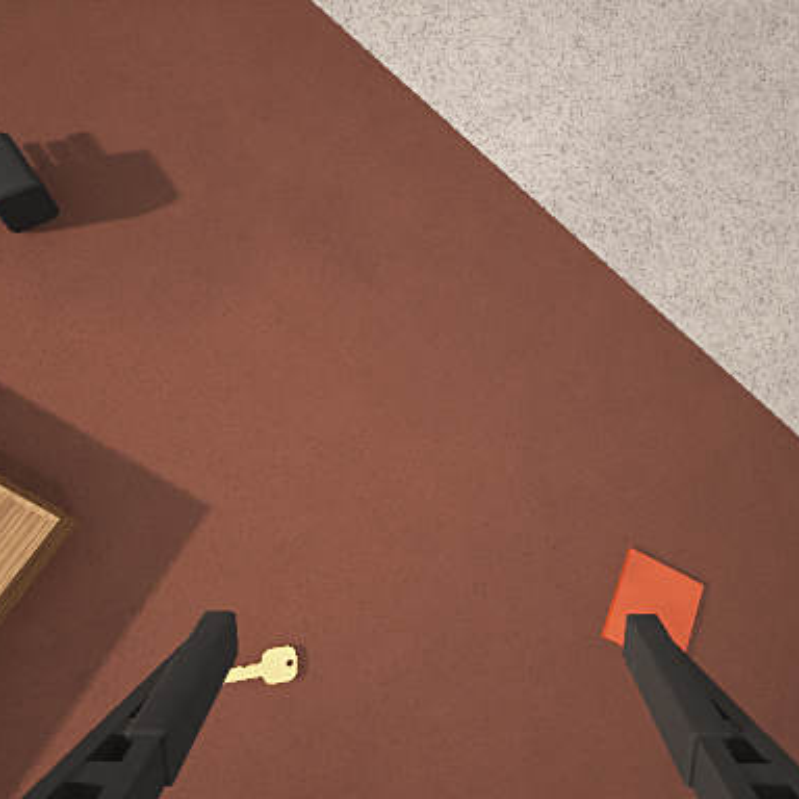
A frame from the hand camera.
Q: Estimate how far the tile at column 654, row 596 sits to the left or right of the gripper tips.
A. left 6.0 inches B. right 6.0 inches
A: B
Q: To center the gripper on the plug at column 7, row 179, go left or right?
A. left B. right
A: A
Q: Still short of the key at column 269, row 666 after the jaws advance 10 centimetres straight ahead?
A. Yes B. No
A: A
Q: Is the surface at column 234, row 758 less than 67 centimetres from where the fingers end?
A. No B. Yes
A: B
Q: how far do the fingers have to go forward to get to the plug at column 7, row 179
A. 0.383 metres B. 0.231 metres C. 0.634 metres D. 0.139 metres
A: B
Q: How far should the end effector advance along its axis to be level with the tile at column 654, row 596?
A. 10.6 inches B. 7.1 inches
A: A
